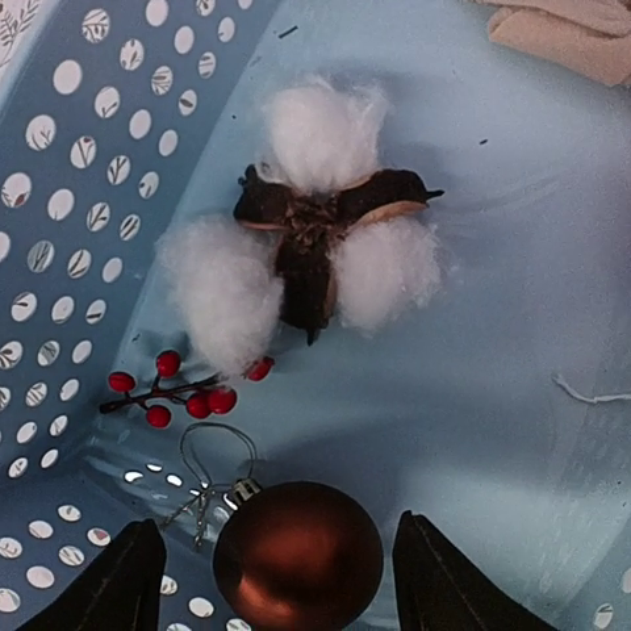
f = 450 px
Q1. Of the two objects the brown bauble at (299, 551) and the cotton boll at (217, 263), which is at the smaller distance from the gripper's fingertips?
A1. brown bauble

Q2. Hey, can you tell whether the red berry sprig at (210, 397) is left or right of the gripper in this picture?
A2. left

Q3. left or right: gripper position relative to the pale blue basket at (126, 111) in the image?
A3. right

Q4. In the displayed image, does the red berry sprig at (210, 397) lie down or up relative to the pale blue basket at (126, 111)?
A4. down

